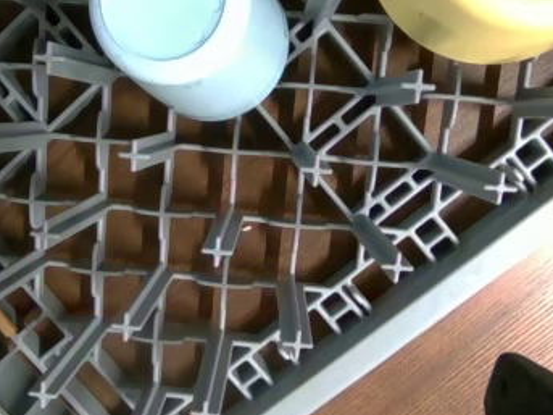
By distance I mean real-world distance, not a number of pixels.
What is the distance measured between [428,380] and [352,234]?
0.107 m

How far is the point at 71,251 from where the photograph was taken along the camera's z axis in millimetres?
311

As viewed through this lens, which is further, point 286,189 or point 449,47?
point 286,189

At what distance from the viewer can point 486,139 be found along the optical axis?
0.306 metres

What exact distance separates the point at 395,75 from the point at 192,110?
0.399 feet

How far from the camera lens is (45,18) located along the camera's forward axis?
276mm

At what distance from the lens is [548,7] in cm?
20.7

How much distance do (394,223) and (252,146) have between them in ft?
0.304

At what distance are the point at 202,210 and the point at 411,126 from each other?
0.128 m

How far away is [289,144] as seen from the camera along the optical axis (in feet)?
0.967

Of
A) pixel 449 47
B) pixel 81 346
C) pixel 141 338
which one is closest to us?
pixel 449 47

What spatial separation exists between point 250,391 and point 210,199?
0.119 metres

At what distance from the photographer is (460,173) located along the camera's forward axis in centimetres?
26.2

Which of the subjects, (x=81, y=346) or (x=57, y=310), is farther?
(x=57, y=310)

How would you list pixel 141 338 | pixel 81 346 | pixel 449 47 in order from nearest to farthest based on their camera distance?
1. pixel 449 47
2. pixel 81 346
3. pixel 141 338

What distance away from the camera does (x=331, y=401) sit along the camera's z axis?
0.342 metres

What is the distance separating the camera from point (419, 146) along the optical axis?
0.974 ft

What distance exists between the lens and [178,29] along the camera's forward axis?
172 mm

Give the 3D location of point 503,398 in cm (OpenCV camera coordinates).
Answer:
(3.9, 3.3, 9.5)

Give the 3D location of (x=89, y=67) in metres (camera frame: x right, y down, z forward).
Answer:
(-0.096, -0.072, 0.258)

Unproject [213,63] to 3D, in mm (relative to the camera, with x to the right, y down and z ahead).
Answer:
(-22, -49, 177)

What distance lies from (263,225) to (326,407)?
126 millimetres

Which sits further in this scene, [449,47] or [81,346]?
[81,346]
